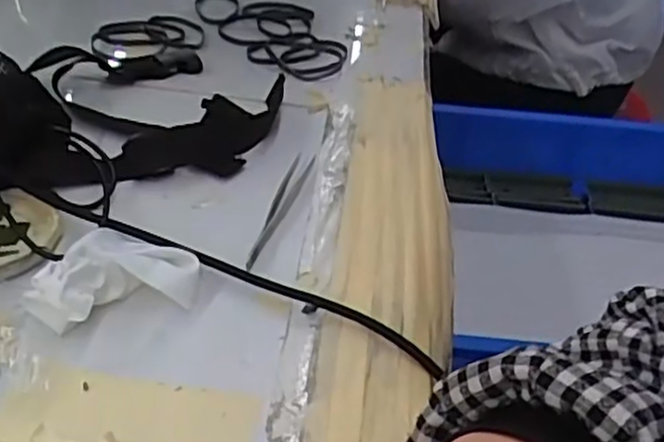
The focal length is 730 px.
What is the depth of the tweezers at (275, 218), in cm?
44.0
